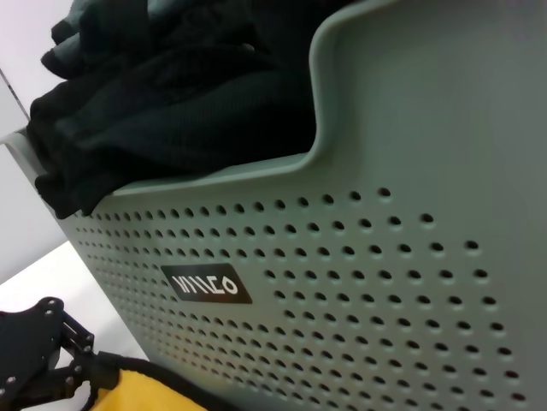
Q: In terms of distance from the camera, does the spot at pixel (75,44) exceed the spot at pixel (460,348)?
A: Yes
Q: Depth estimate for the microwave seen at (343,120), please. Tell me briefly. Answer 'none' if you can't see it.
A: none
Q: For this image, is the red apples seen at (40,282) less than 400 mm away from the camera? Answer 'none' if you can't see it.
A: none
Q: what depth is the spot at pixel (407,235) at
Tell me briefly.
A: About 159 mm.
